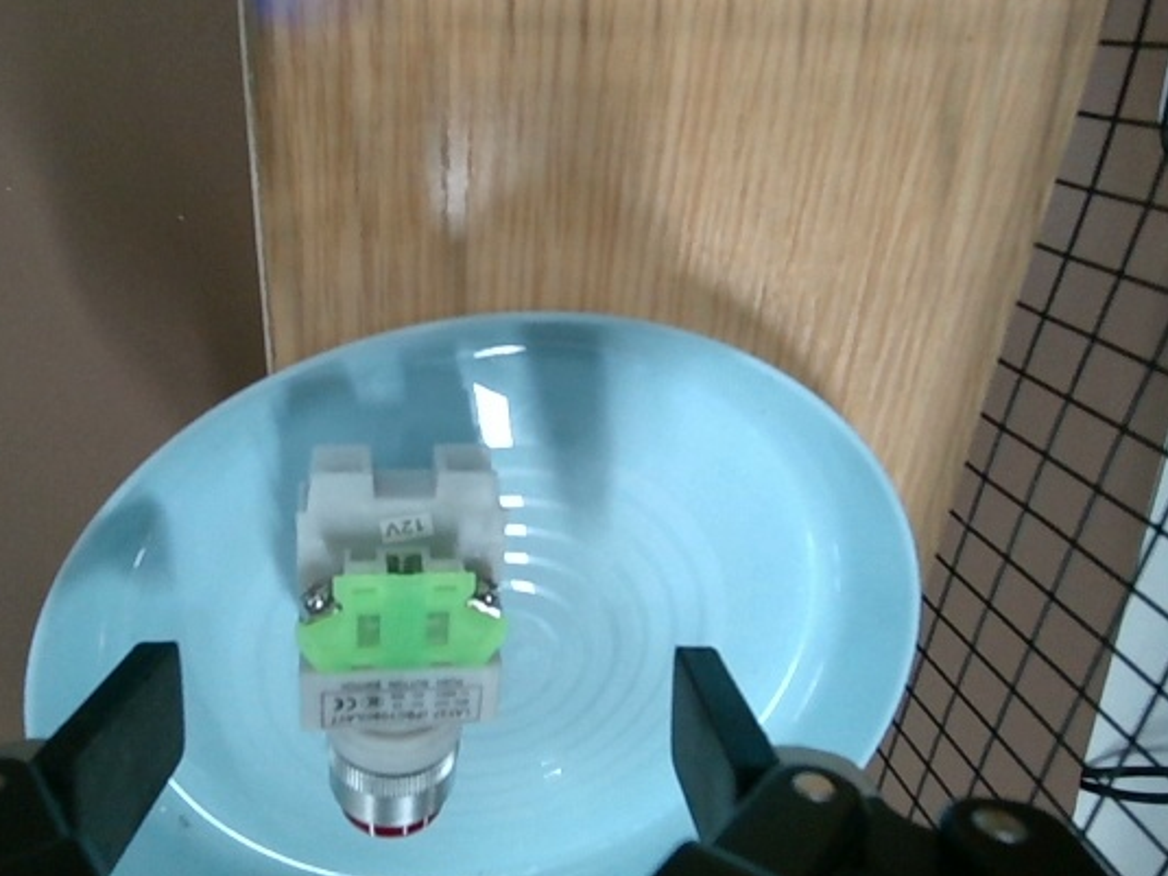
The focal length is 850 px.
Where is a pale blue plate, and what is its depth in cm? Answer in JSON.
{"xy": [695, 505], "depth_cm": 17.8}
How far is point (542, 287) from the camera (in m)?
0.160
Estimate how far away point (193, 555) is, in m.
0.163
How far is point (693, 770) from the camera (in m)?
0.135
